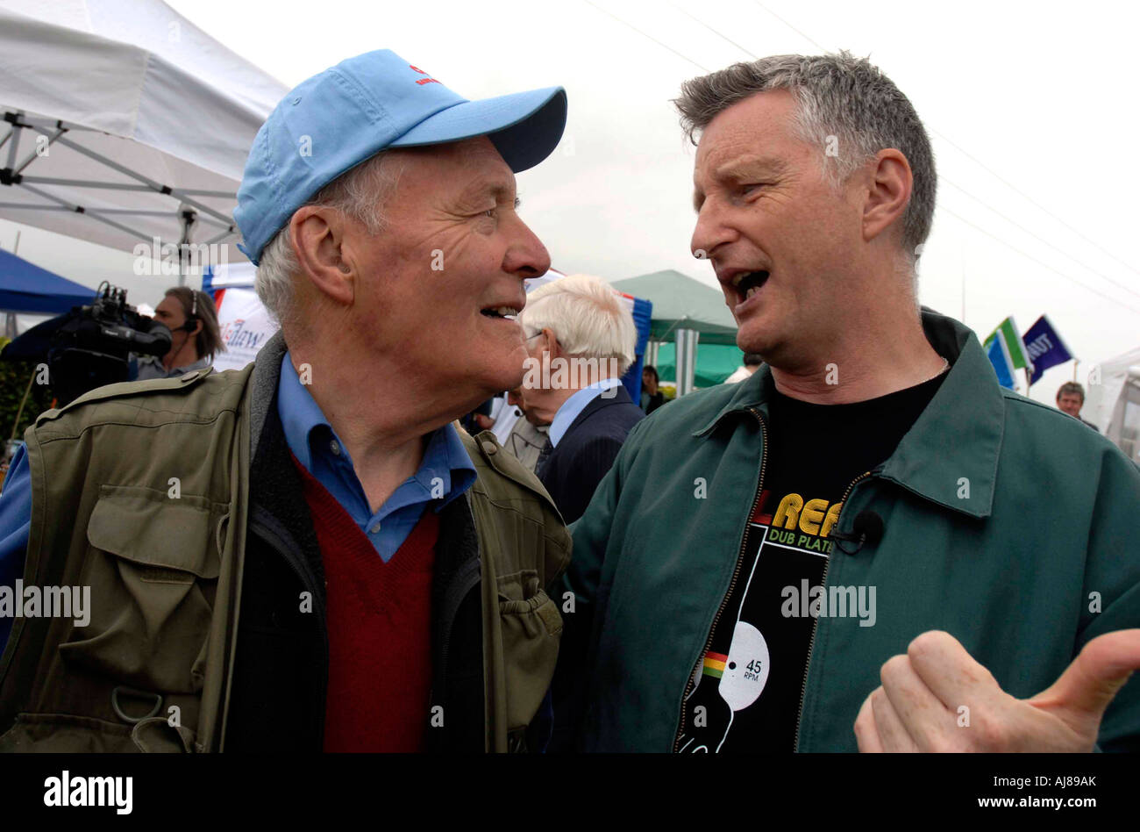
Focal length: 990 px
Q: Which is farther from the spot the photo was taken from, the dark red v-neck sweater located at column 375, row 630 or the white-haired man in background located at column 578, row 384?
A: the white-haired man in background
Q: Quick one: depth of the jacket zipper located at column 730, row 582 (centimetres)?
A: 89.9 cm
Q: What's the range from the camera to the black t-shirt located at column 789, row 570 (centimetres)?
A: 88.3 cm
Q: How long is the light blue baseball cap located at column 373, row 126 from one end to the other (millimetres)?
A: 292 mm
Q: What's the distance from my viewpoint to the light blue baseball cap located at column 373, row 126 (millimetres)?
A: 854 mm
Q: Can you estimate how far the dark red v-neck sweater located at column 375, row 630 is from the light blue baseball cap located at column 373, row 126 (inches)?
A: 17.0 in
